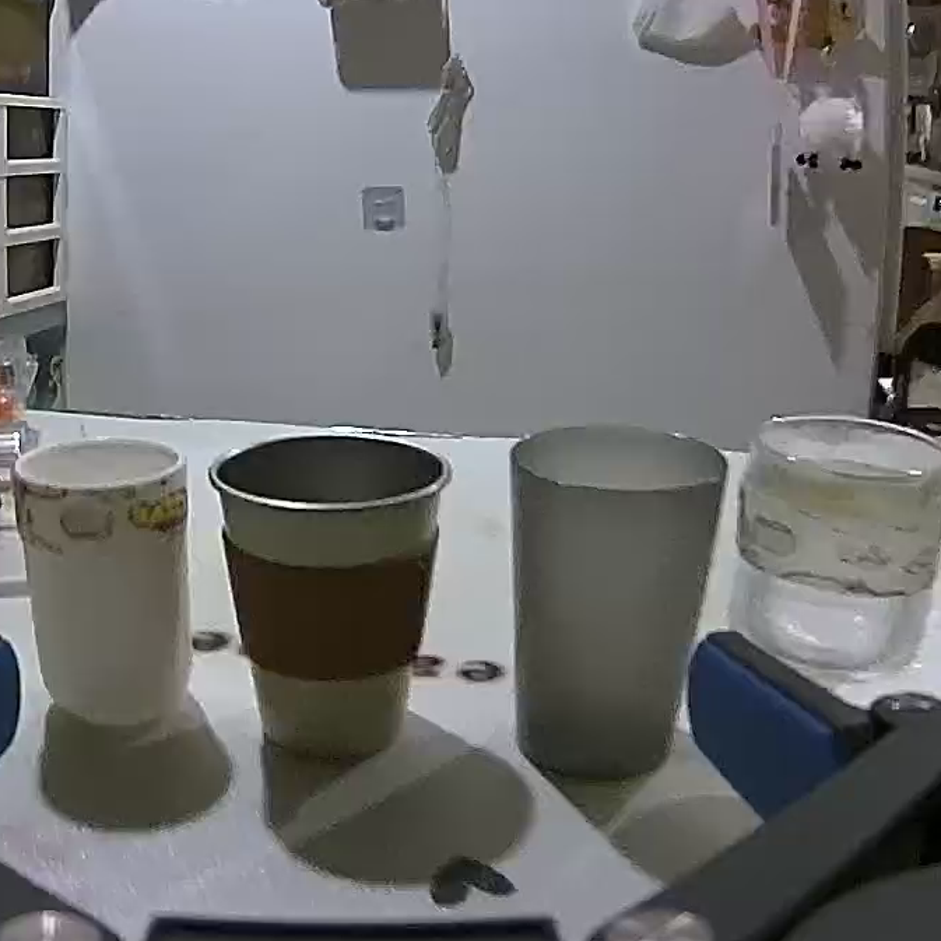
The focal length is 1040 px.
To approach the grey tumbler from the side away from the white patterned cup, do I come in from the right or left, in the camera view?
right
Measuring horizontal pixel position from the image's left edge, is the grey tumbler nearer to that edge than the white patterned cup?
no
